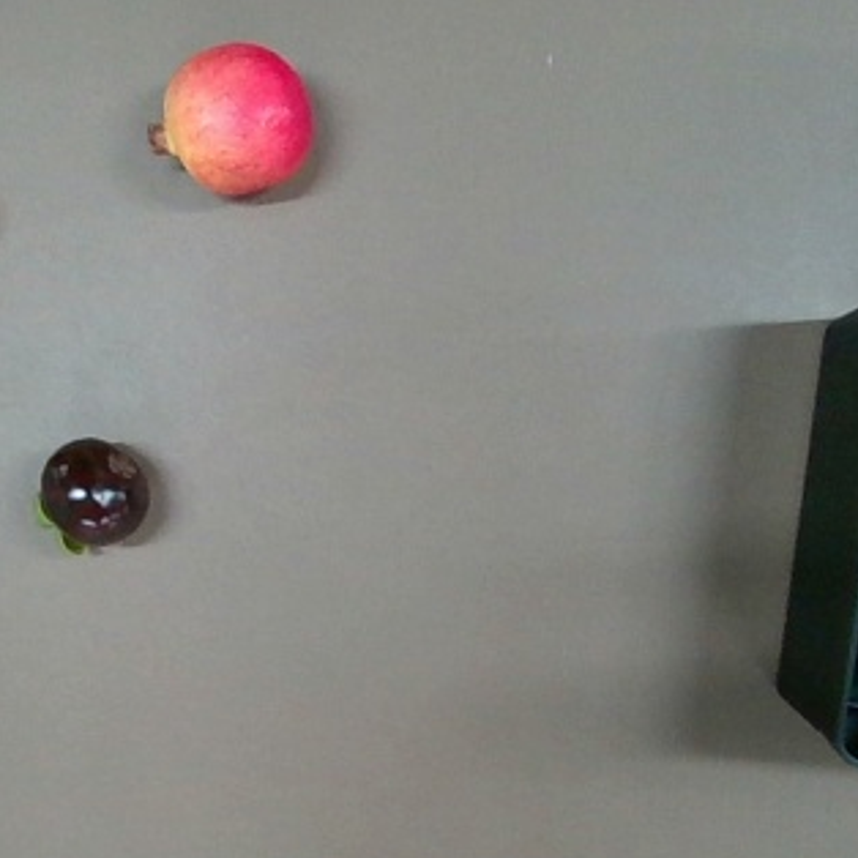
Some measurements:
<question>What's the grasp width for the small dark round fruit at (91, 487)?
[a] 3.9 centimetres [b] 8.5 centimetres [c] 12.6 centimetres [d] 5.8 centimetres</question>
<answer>d</answer>
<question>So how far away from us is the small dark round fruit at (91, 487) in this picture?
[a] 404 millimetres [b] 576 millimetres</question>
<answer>b</answer>
